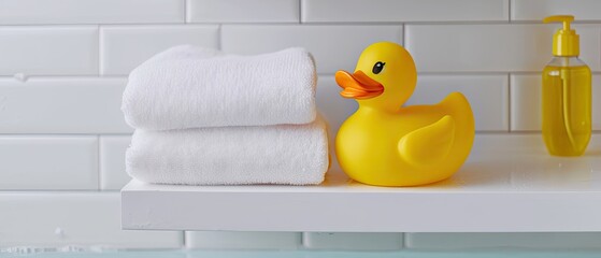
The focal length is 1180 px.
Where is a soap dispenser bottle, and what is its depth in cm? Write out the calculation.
Pixel: (566, 94)
Endpoints: (564, 15), (567, 155)
Size in the image = √((567 − 564)² + (155 − 15)²) = 140 px
Real size ≈ 18.4 cm
Distance = focal length × real size ÷ size in the image = 1180 × 18.4 ÷ 140 = 155.1 cm
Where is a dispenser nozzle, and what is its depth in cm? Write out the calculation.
Pixel: (564, 37)
Endpoints: (558, 15), (570, 55)
Size in the image = √((570 − 558)² + (55 − 15)²) = 42 px
Real size ≈ 5.4 cm
Distance = focal length × real size ÷ size in the image = 1180 × 5.4 ÷ 42 = 151.7 cm
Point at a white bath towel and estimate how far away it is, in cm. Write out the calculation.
Pixel: (231, 155)
Endpoints: (126, 157), (326, 153)
Size in the image = √((326 − 126)² + (157 − 153)²) = 200 px
Real size ≈ 23.0 cm
Distance = focal length × real size ÷ size in the image = 1180 × 23.0 ÷ 200 = 135.7 cm
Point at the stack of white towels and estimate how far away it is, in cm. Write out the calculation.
Pixel: (225, 118)
Endpoints: (124, 112), (324, 123)
Size in the image = √((324 − 124)² + (123 − 112)²) = 200 px
Real size ≈ 23.0 cm
Distance = focal length × real size ÷ size in the image = 1180 × 23.0 ÷ 200 = 135.7 cm
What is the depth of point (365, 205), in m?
1.322
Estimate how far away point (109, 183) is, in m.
1.643
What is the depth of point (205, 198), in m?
1.331
